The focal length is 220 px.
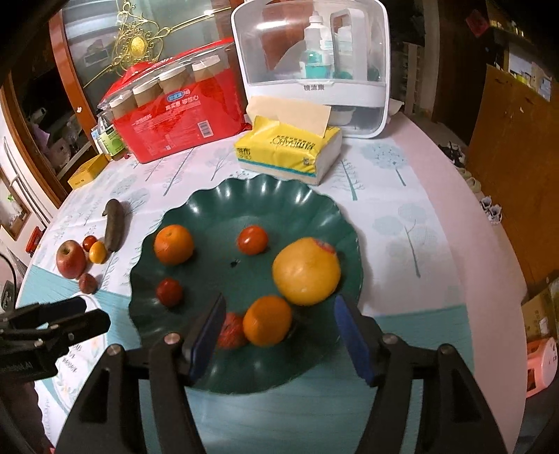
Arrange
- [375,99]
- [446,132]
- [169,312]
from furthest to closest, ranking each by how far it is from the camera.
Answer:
1. [446,132]
2. [375,99]
3. [169,312]

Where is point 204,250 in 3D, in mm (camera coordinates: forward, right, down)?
(228, -85, 11)

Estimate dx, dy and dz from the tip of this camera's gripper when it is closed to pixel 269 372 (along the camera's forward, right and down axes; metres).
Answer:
(0.006, -0.009, 0.060)

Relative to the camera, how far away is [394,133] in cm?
34.8

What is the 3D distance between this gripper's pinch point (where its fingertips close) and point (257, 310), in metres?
0.029

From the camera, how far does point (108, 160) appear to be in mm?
526

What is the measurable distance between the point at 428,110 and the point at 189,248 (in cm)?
317.9

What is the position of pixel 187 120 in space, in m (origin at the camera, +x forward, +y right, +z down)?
(0.350, -0.187, -0.241)

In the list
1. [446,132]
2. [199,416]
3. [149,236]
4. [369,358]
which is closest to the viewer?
[369,358]

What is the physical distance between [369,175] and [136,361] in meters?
0.314

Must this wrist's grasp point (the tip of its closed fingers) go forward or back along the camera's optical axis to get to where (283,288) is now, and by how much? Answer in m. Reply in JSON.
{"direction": "forward", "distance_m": 0.026}

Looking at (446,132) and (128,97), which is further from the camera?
(446,132)

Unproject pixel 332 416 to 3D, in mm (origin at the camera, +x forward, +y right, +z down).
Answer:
(121, 40, 138)

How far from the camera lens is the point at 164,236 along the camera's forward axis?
20.3 cm

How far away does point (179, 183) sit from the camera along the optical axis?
33.2 centimetres

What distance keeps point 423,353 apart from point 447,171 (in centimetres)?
34.2

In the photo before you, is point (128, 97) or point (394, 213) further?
point (128, 97)

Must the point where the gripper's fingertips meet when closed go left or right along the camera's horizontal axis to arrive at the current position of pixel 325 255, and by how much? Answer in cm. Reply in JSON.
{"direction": "right", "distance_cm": 3.1}

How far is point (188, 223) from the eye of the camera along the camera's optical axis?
0.249 m

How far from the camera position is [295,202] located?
0.778 ft

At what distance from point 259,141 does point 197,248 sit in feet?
0.533

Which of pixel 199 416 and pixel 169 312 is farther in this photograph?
pixel 169 312

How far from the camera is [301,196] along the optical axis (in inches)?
9.25

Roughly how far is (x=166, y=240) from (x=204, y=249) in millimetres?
46

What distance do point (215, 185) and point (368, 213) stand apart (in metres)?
0.222

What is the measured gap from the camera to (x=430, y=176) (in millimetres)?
262

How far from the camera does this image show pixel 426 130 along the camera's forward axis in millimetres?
1763
